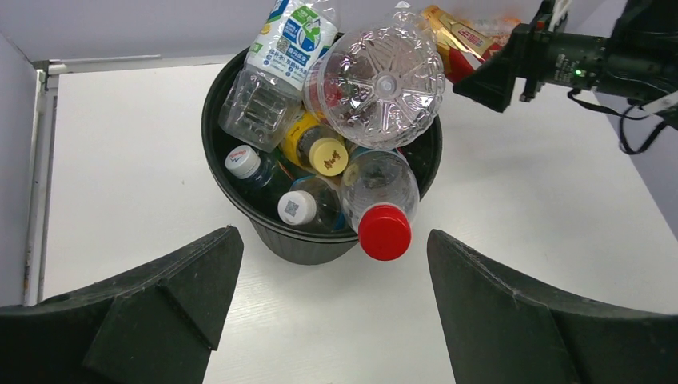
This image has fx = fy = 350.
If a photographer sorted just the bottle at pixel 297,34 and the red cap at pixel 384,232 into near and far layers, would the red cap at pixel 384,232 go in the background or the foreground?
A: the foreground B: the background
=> A
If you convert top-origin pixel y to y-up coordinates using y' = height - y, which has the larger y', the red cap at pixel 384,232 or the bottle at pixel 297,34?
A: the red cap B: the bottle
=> B
